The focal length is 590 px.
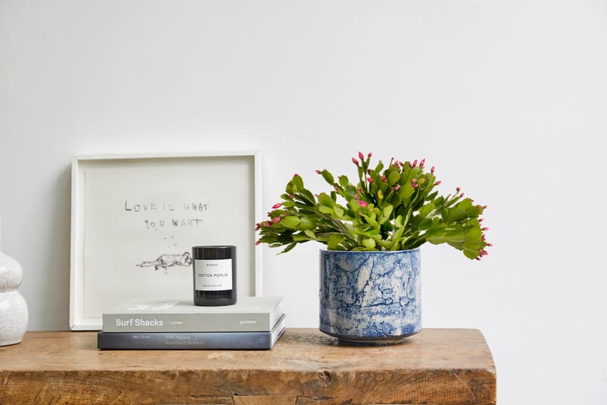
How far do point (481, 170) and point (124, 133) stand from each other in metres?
0.81

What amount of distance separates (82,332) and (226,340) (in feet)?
1.41

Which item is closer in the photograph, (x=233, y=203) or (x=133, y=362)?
(x=133, y=362)

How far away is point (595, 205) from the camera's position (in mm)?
1252

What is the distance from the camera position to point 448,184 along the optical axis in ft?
4.20

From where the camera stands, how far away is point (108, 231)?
52.0 inches

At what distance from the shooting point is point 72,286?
51.3 inches

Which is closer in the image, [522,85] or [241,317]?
[241,317]

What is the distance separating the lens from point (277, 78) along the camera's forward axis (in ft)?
4.34

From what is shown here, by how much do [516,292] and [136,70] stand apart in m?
0.99

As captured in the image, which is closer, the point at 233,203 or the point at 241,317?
the point at 241,317

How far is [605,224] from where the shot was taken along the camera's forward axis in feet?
4.10

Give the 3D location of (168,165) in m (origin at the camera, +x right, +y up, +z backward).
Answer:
(-0.30, 0.08, -1.32)

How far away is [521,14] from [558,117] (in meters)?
0.24

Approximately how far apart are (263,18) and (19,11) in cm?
58

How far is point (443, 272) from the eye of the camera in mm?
1286

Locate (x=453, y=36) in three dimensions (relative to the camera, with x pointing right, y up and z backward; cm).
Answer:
(33, 37, -129)

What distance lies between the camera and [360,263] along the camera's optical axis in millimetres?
1013

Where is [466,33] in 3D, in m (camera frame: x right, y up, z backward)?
(0.36, 0.37, -1.29)

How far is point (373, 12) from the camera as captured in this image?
1309 millimetres

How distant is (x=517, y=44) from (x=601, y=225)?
1.41ft
